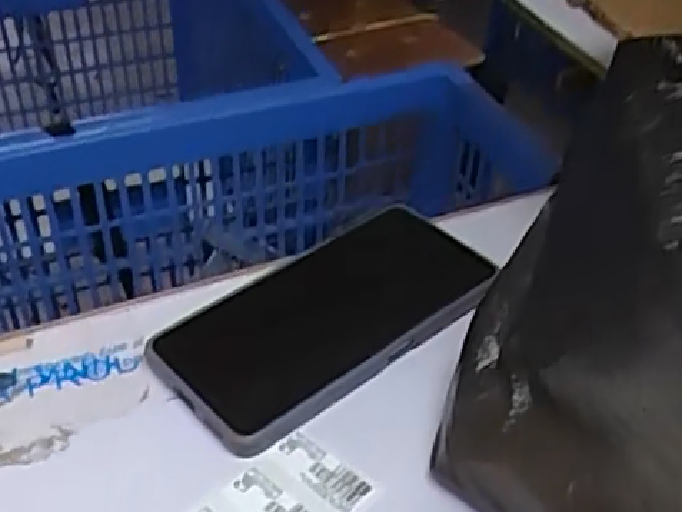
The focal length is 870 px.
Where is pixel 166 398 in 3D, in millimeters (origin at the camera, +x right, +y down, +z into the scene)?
(-77, 63, 382)

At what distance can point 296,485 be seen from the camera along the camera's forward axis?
13.84 inches

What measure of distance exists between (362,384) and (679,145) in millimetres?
188

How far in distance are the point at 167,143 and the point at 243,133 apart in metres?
0.098

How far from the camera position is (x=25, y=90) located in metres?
1.800

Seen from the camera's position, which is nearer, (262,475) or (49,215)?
(262,475)

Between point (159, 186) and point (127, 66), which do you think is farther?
point (127, 66)

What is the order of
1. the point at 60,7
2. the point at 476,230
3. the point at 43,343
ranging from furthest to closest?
the point at 60,7 → the point at 476,230 → the point at 43,343

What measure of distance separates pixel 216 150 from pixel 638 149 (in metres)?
0.909

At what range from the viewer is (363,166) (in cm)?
120.7

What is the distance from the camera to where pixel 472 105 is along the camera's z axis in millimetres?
1226

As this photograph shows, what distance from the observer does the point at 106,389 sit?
15.25 inches

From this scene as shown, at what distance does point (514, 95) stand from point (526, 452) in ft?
3.402

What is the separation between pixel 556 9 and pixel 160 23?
3.638ft

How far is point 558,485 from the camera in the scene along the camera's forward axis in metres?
0.298

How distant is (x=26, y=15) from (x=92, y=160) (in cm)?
84.1

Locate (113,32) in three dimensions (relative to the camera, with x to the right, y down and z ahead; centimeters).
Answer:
(-46.0, -45.2, 175.2)

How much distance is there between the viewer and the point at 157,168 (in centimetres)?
108.9

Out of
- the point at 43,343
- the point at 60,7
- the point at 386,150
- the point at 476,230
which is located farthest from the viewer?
the point at 60,7

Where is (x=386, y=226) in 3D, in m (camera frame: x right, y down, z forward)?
(0.025, -0.016, 0.472)

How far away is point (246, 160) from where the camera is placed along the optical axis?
1170 mm

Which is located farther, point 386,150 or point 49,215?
point 386,150

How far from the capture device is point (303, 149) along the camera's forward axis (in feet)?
3.788
